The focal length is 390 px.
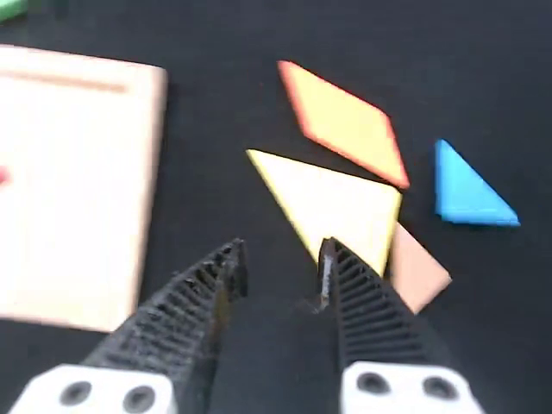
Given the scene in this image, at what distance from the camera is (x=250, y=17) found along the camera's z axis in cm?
18.9

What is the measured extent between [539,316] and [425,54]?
0.451 feet

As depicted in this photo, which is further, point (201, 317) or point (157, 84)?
point (157, 84)

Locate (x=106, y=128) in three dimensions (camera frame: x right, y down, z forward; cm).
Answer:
(-7.6, -3.4, 18.1)

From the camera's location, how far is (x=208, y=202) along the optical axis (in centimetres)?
18.4

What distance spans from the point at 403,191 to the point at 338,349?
0.386 feet

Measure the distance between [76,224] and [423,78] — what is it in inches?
6.97

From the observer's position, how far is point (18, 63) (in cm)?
18.1

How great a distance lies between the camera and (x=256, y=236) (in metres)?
0.18

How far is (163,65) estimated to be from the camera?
0.609 ft

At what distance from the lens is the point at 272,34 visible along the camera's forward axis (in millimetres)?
189

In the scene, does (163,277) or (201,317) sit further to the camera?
(163,277)

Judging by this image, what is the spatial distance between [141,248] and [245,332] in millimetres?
61

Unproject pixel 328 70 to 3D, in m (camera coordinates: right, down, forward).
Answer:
(0.027, -0.063, 0.189)

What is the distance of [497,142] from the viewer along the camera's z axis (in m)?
0.19

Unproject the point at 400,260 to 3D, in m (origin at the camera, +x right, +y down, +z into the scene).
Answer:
(0.059, 0.027, 0.179)

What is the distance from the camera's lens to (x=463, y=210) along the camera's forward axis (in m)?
0.18

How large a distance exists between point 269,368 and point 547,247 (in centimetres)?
14.5

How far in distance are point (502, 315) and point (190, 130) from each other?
0.565 ft

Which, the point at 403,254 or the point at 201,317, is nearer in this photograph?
the point at 201,317

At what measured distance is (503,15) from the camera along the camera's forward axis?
0.20 metres
